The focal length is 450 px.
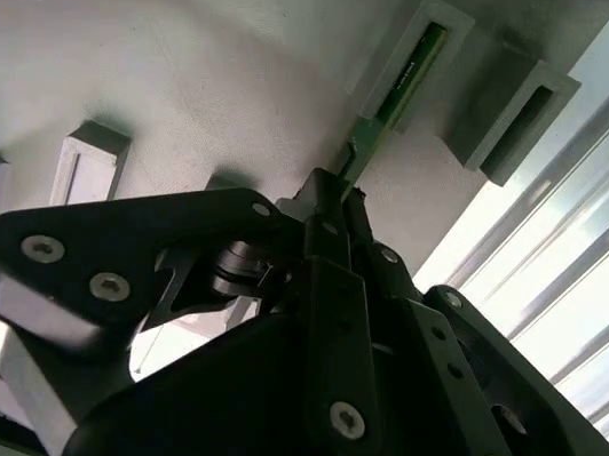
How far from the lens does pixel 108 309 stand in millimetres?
67

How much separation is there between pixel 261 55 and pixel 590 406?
0.24 metres

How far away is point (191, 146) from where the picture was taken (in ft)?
0.51

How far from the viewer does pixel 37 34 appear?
139 mm

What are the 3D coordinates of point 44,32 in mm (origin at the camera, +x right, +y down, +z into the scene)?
(-81, -61, 138)

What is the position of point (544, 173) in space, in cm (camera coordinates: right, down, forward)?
(9.0, -2.1, 17.0)

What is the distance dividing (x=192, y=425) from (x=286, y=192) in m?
0.11

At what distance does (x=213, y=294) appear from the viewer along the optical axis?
0.11 meters

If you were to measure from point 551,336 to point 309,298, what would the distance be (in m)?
0.17

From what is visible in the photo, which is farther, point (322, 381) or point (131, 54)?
point (131, 54)

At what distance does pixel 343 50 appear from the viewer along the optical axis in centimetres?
14.1

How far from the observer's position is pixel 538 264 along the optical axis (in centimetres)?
19.1

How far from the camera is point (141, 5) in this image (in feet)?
0.44

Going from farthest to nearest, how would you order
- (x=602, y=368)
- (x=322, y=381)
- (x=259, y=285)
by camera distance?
(x=602, y=368) → (x=259, y=285) → (x=322, y=381)

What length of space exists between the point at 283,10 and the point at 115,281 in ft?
0.33

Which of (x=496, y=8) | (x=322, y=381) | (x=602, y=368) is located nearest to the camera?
(x=322, y=381)

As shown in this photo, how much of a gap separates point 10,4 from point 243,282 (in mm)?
113

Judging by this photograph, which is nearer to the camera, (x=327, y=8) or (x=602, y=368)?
(x=327, y=8)

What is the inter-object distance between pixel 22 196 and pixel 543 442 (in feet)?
0.59

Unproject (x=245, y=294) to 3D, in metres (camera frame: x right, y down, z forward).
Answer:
(-0.014, 0.016, 0.109)

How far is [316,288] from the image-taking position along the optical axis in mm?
88

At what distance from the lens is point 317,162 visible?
159 millimetres
